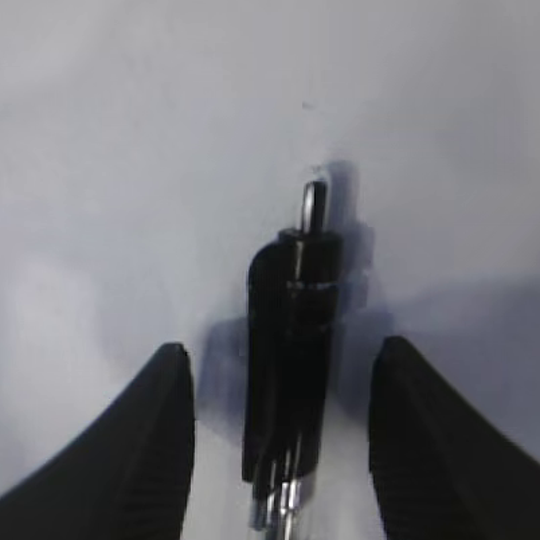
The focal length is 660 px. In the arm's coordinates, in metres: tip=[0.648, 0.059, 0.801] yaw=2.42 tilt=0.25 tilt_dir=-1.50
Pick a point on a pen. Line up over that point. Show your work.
Pen: at (292, 281)
Spot straight below the gripper: (277, 361)
Gap right in the picture ≈ 0.003 m
Gap up in the picture ≈ 0.018 m
Picture right, in the arm's axes = (cos(yaw), sin(yaw)) = (cos(2.42), sin(2.42)) = (-0.751, 0.661)
Picture up, in the arm's axes = (-sin(yaw), cos(yaw)) = (-0.661, -0.751)
Move = gap right × picture right + gap up × picture up = 0.003 × (-0.751, 0.661) + 0.018 × (-0.661, -0.751) = (-0.014, -0.012) m
Goal = tip + move = (0.648, 0.059) + (-0.014, -0.012) = (0.634, 0.047) m
Distance to move = √((-0.014)² + (-0.012)²) = 0.018 m
Lined up before moving (within 0.02 m)? 0.018 < 0.02, so yes
